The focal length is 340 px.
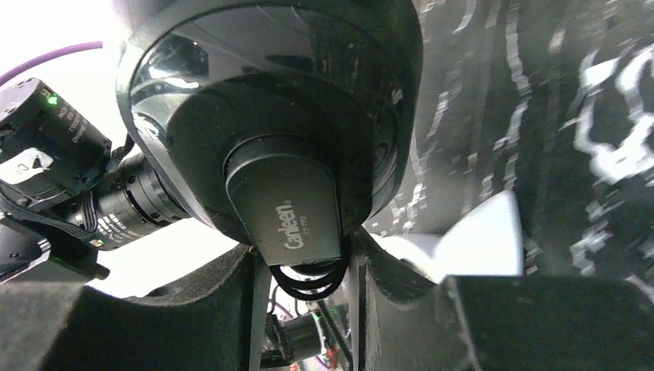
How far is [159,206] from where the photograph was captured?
0.224 m

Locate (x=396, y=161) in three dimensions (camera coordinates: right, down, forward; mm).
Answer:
(20, -7, 96)

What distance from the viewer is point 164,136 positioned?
0.077 metres

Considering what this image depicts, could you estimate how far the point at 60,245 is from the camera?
0.730 feet

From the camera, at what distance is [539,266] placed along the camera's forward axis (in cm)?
14.3

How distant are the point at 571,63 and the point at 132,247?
77.2cm

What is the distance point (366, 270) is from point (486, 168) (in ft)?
0.336

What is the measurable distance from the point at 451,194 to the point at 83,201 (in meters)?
0.235

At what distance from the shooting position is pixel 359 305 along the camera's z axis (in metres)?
0.102

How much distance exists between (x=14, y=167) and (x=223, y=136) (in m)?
0.179

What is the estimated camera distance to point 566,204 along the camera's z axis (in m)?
0.128

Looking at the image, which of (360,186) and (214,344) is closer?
(214,344)

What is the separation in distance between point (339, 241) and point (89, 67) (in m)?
0.641

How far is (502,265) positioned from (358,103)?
0.117m

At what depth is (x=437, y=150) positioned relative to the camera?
19.5cm

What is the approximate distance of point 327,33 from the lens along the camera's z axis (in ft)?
0.216

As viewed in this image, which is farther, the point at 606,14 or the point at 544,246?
the point at 544,246

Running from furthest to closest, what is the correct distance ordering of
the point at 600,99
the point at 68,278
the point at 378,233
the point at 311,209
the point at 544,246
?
the point at 378,233 → the point at 68,278 → the point at 544,246 → the point at 600,99 → the point at 311,209

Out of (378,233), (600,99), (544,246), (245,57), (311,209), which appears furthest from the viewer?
(378,233)

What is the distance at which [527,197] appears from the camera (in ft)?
0.470

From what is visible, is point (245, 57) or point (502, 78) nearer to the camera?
point (245, 57)

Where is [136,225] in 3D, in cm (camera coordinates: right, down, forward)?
(-13.1, 2.7, 23.0)

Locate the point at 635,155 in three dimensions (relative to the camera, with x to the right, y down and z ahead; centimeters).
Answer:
(9.7, -0.9, 10.5)
